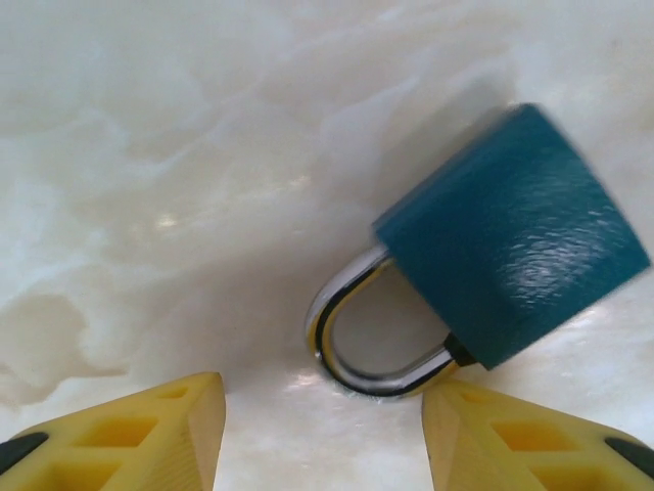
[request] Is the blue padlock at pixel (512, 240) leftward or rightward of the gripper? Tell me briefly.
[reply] Looks like right.
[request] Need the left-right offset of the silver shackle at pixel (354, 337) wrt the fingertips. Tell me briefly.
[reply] Should be 0.7 cm to the right.
